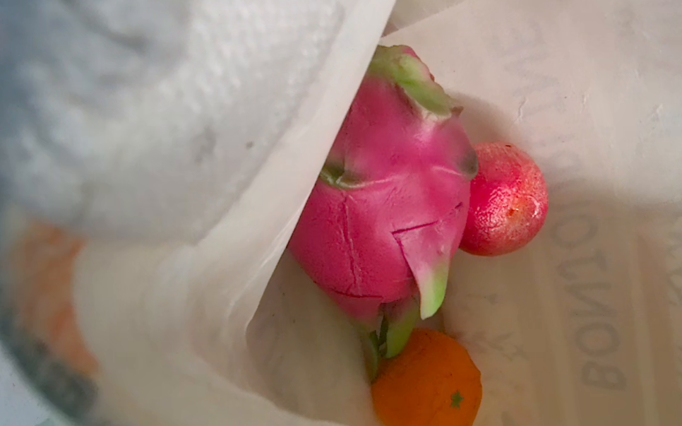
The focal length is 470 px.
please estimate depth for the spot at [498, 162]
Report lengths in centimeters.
~22.3 centimeters
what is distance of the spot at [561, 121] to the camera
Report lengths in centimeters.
~26.0 centimeters
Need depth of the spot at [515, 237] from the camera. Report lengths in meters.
~0.233 meters
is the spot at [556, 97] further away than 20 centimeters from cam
yes
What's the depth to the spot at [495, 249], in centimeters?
~24.4 centimeters
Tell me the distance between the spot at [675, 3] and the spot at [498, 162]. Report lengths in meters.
~0.098 meters
